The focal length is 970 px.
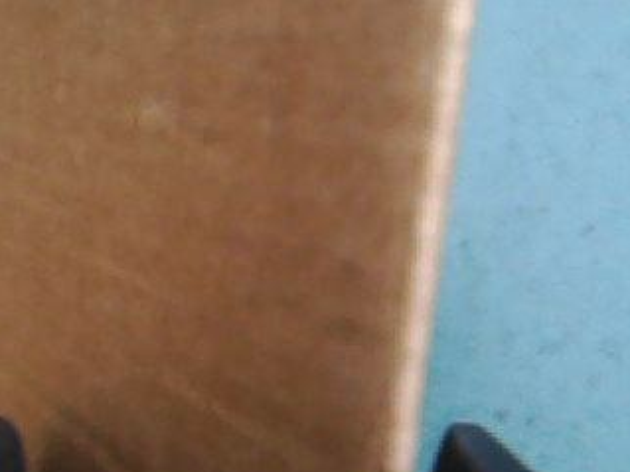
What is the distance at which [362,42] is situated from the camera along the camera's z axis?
0.081m

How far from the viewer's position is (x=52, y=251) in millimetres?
131

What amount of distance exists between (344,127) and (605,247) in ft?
0.377

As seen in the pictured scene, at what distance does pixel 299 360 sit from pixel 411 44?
0.096 ft

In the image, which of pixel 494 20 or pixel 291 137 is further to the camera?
pixel 494 20

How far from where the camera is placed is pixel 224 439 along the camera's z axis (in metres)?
0.095

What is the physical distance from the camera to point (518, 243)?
183mm

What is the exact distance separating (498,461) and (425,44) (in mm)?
53

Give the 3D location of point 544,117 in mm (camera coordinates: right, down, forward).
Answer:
(41, -21, 182)

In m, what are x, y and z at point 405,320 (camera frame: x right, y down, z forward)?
(0.007, 0.007, 0.078)

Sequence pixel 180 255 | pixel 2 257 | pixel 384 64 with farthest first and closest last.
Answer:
pixel 2 257
pixel 180 255
pixel 384 64

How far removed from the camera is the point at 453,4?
0.075 m

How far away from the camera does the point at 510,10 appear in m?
0.179

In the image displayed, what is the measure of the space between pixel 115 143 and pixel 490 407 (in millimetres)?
99

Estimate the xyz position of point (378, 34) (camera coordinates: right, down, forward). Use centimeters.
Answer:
(0.5, -1.6, 8.0)

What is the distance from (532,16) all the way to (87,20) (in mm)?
89

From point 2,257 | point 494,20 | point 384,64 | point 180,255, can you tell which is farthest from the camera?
point 494,20

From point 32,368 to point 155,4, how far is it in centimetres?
5.7

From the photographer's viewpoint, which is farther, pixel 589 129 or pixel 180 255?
pixel 589 129

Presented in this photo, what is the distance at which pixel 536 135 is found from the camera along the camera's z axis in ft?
0.596

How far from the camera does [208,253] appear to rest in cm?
9.9

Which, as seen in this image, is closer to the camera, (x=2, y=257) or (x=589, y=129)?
(x=2, y=257)

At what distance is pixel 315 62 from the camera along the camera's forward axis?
0.282 ft
